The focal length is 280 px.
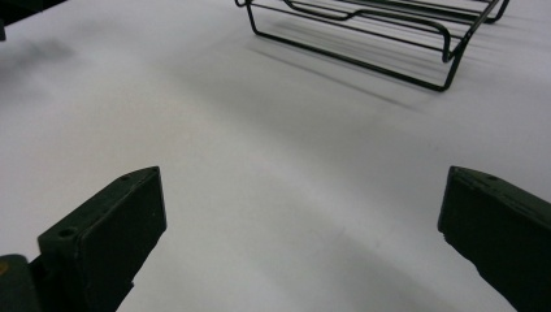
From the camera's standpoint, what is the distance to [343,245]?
0.15 metres

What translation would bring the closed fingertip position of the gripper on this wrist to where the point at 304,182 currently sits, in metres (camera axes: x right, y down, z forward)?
(0.010, 0.008, 0.064)

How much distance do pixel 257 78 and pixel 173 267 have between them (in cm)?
16.9

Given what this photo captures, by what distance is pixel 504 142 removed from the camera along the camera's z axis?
0.562 feet

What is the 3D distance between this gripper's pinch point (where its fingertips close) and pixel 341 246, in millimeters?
59

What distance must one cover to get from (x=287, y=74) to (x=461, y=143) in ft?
0.47

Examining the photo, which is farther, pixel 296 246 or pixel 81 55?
pixel 81 55

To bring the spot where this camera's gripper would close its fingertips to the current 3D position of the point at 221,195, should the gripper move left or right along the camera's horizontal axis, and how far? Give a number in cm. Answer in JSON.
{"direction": "left", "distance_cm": 4.3}

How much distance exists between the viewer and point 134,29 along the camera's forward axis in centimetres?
37.0

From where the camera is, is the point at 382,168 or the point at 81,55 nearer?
the point at 382,168

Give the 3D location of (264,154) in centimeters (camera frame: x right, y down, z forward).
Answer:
(-0.7, -0.2, 19.7)

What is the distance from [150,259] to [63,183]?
109 millimetres

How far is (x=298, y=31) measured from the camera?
0.29 metres

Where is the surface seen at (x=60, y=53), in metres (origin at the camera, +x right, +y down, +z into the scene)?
(-0.275, -0.132, 0.359)

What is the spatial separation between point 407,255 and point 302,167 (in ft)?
0.26

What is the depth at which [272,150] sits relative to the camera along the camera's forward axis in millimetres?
198

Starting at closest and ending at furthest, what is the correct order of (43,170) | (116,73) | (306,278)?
(306,278) < (43,170) < (116,73)

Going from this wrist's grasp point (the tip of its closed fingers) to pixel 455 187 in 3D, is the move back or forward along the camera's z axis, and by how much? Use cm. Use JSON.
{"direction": "back", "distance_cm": 2.9}

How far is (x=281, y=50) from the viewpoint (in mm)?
277

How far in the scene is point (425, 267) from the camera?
0.443 feet

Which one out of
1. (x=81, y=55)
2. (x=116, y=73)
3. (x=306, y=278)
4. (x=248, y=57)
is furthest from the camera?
(x=81, y=55)

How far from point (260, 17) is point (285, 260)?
28.1cm

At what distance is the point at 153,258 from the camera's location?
161 millimetres

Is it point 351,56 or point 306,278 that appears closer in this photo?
point 306,278

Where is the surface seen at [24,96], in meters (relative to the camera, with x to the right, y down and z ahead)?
(-0.272, -0.065, 0.304)

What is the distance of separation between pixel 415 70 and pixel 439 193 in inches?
4.48

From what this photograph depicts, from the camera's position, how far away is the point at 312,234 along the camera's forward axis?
0.15 metres
